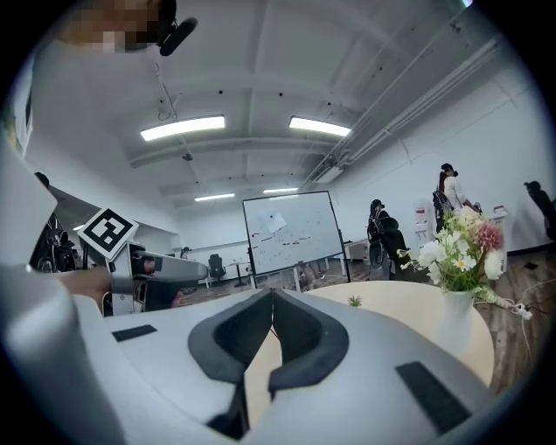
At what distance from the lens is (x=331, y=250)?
1.58 metres

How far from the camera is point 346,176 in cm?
362.7

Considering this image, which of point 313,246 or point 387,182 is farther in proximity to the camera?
point 387,182

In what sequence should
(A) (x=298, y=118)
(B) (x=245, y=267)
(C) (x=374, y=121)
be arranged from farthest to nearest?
(B) (x=245, y=267)
(C) (x=374, y=121)
(A) (x=298, y=118)

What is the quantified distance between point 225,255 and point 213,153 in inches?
128.54

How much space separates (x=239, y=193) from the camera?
476.2 centimetres

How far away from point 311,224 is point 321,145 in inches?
108.92

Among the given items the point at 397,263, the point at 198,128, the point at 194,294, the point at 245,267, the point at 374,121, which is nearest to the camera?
the point at 397,263

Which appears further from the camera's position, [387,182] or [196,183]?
[196,183]

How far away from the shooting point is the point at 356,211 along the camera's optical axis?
3446mm

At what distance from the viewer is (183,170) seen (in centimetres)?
290.3

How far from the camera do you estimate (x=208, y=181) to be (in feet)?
12.15

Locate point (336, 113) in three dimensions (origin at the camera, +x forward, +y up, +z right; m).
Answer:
(2.310, 2.433, 1.297)

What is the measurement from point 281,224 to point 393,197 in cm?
269.0

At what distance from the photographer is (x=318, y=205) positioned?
1.68 meters

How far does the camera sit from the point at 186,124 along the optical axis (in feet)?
4.13

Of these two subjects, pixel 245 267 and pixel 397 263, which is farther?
pixel 245 267

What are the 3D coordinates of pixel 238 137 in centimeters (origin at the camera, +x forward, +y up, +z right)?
(259.3, 190.3, -88.5)

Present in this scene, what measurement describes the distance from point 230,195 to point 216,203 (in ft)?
4.13

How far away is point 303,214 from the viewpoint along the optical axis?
162.1 centimetres

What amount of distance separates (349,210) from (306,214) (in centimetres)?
276.0

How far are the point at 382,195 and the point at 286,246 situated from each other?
2.76 meters

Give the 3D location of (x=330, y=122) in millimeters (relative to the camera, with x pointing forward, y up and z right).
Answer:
(1811, 1658, 867)
